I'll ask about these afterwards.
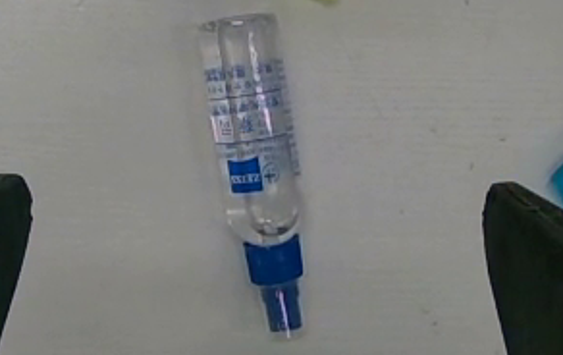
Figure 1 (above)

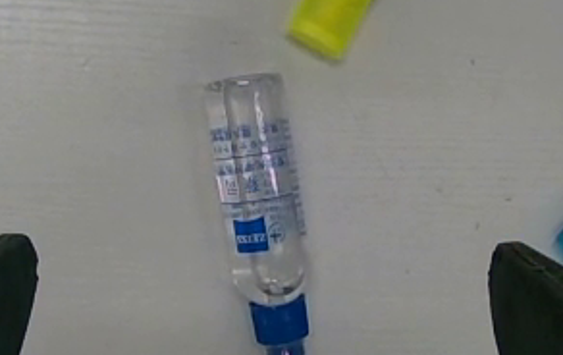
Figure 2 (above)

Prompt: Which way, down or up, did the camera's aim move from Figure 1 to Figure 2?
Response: up

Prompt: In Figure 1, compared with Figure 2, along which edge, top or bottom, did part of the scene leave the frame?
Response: top

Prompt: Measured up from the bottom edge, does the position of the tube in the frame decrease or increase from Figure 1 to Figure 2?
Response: decrease

